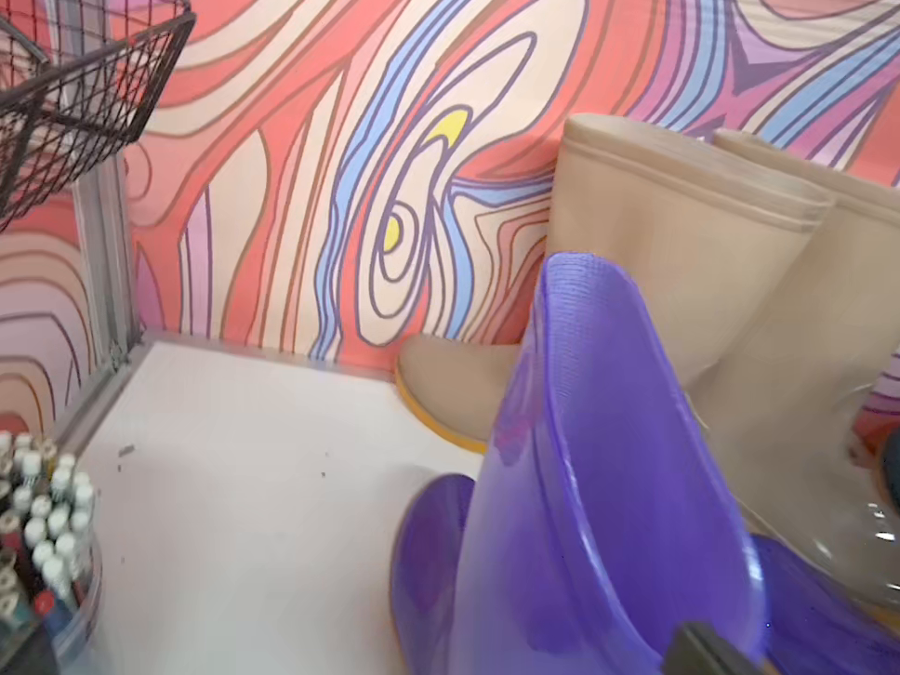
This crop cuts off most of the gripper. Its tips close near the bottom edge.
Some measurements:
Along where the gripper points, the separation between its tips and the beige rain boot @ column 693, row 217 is 11.9 inches.
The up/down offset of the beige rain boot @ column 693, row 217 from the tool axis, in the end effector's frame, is 1.5 inches down.
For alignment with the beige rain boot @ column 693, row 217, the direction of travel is right.
